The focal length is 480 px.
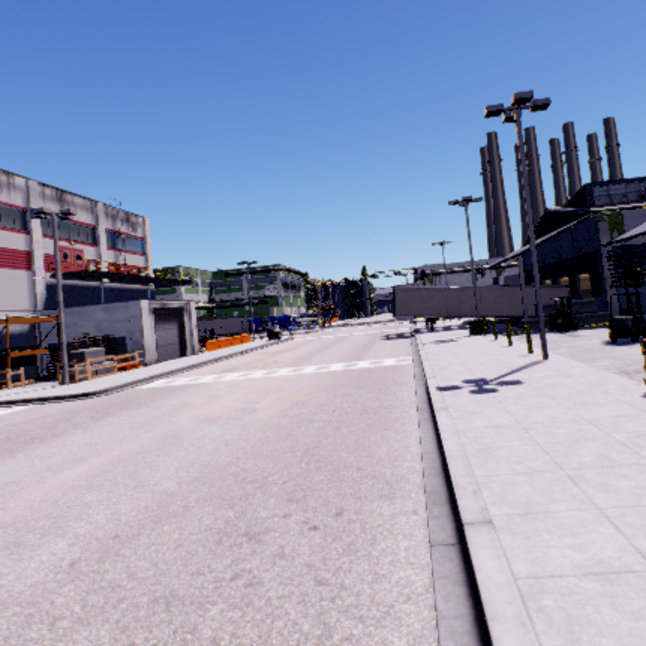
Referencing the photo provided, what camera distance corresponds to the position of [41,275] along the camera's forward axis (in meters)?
38.7

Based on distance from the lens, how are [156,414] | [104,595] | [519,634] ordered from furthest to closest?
[156,414] → [104,595] → [519,634]

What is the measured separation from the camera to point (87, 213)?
44.8 meters

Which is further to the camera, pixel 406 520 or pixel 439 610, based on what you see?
pixel 406 520

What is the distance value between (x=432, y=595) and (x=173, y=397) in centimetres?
1756

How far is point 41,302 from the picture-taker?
38.5 meters

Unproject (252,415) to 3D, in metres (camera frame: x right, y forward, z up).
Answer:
(-2.02, 14.95, -2.74)

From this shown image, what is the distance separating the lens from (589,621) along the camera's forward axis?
3701 millimetres

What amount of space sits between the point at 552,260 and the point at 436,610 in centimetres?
4540

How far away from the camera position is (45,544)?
7447 millimetres

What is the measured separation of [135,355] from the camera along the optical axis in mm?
36903

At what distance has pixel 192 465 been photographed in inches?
412

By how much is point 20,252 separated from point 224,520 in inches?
1455

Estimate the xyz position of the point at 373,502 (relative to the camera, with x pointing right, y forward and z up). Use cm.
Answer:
(79, 723, -262)

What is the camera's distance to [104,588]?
19.6 ft

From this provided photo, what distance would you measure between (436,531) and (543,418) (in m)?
4.76

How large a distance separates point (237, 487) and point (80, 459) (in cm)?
551

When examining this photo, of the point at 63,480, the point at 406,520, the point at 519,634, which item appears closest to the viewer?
the point at 519,634

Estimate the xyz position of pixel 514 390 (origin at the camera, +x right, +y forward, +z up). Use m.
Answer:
(5.21, 12.60, -1.80)

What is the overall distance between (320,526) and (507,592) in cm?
302

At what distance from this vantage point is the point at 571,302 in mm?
31662

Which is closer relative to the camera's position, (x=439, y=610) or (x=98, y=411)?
(x=439, y=610)

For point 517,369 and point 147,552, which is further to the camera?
point 517,369
